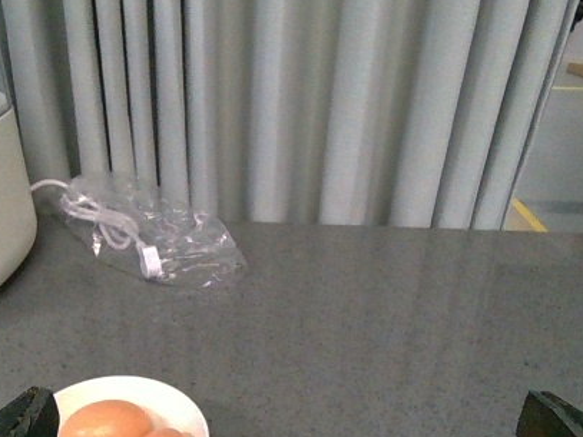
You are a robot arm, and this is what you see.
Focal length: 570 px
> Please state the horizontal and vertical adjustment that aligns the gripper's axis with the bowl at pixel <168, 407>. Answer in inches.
It's 2.0 inches left and 7.7 inches down.
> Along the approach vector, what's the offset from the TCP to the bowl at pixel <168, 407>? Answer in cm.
Approximately 21.1 centimeters.
